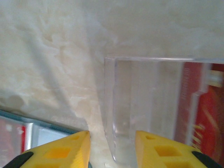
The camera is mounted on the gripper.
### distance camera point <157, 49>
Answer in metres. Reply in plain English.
Seen from the camera, point <157, 49> lies at a depth of 0.151 m.

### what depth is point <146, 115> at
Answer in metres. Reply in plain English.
The distance between the lens and point <146, 115> is 0.168 m.

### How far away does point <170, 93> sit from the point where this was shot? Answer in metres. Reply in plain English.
The z-distance from the camera to point <170, 93> is 0.158 m.

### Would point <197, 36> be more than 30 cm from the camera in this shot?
no

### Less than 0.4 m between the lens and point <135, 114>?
yes

